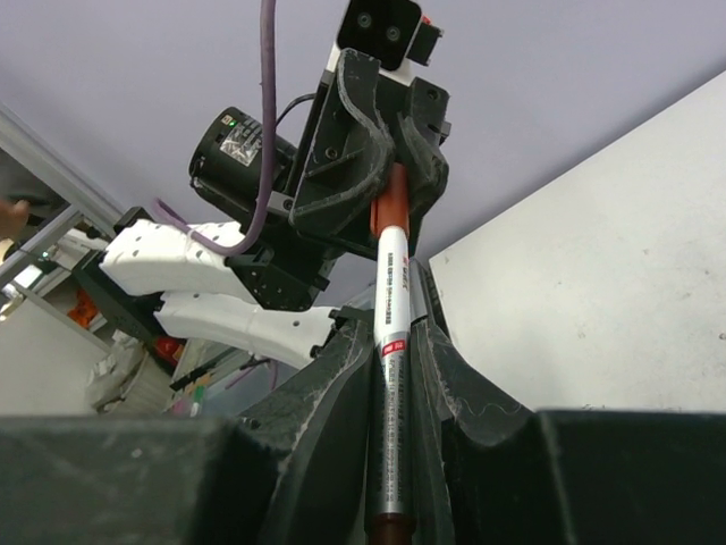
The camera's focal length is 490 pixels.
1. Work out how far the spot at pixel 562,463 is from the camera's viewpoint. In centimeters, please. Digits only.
3
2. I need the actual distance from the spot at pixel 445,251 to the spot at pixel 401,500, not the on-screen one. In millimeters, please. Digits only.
681
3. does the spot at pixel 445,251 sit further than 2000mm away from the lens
No
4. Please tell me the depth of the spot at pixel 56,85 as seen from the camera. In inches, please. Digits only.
25
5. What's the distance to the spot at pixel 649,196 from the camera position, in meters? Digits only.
0.56
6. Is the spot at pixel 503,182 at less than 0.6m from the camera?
No
